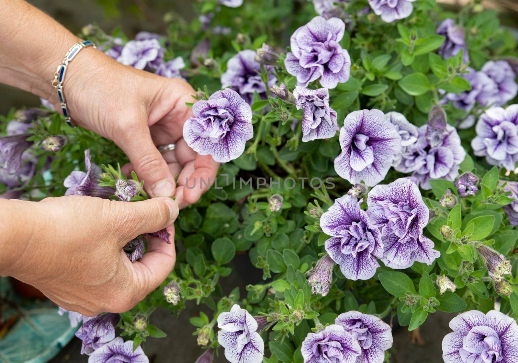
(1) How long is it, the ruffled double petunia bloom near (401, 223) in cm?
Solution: Roughly 6 centimetres
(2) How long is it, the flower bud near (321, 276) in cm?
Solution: Roughly 3 centimetres
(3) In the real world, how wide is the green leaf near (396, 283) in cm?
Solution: Roughly 2 centimetres
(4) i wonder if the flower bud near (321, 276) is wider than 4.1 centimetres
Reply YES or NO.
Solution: NO
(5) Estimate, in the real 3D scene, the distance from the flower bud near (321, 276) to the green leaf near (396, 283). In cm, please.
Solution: Roughly 6 centimetres
